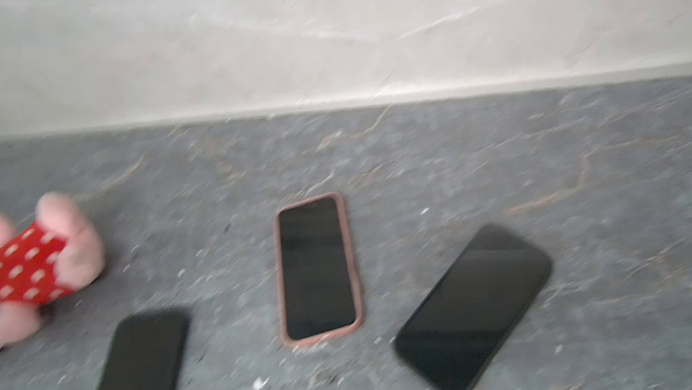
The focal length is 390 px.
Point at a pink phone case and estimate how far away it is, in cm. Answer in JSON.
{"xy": [317, 270], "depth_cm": 38.5}
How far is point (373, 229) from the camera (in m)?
0.406
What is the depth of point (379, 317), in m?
0.358
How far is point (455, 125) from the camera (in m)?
0.458
